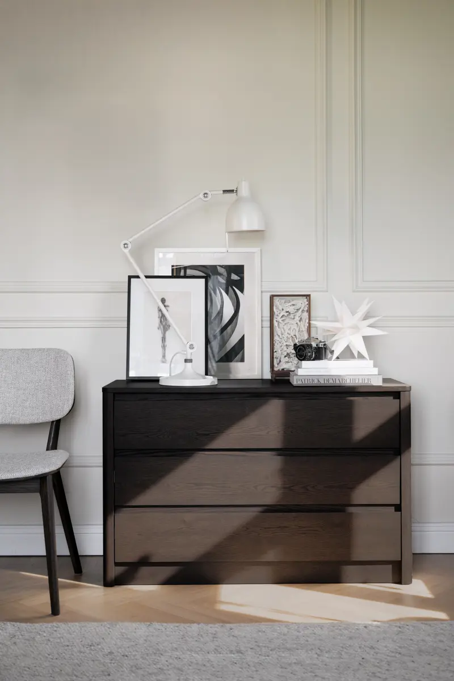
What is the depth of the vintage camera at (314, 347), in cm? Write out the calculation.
Opposite edges: (293, 349), (328, 348)
True size ≈ 13.3 cm
Size in the image = sqrt((328 - 293)^2 + (349 - 348)^2) = 35 px
Focal length ≈ 890 px
Distance from the camera = focal length * true size / size in the image = 890 * 13.3 / 35 = 338.2 cm
